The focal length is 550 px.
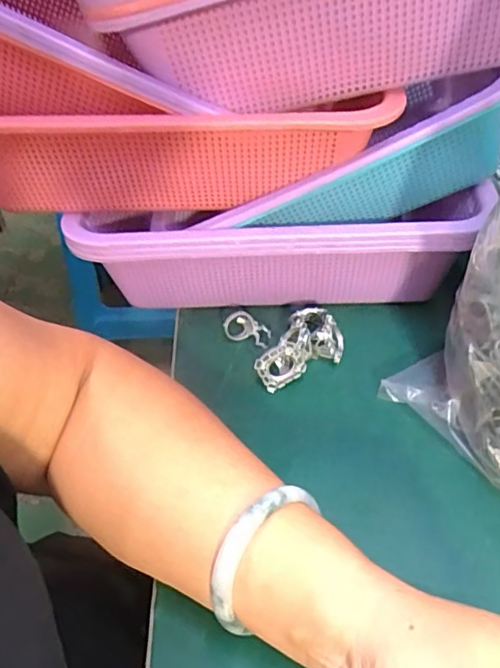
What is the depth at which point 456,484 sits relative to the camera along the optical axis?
31.7 cm

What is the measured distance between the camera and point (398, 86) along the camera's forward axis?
12.46 inches

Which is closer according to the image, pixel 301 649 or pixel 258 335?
pixel 301 649

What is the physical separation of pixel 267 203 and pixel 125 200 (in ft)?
0.319

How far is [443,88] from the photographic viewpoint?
44.5 centimetres

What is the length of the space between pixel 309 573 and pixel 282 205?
0.227m

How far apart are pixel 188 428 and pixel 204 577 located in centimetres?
7.0

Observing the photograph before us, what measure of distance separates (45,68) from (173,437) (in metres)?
0.215

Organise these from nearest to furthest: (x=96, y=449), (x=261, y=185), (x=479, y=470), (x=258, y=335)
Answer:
(x=96, y=449), (x=479, y=470), (x=261, y=185), (x=258, y=335)

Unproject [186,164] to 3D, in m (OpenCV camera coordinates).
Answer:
(-0.040, -0.106, 0.340)

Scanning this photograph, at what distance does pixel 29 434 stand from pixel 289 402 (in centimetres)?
16.6

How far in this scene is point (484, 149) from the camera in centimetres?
34.1

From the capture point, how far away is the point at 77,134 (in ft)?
1.024

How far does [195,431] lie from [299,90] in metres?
0.201

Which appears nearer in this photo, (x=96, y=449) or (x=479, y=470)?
(x=96, y=449)

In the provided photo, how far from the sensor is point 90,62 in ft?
0.949

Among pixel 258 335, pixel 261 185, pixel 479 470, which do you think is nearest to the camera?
pixel 479 470

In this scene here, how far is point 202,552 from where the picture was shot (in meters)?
0.244

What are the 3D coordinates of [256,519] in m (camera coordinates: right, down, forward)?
(0.003, 0.080, 0.235)

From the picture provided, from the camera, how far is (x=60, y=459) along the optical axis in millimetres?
284

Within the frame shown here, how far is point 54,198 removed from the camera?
0.368m

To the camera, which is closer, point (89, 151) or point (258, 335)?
point (89, 151)

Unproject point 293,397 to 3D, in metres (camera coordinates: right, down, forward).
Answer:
(0.029, 0.043, 0.371)
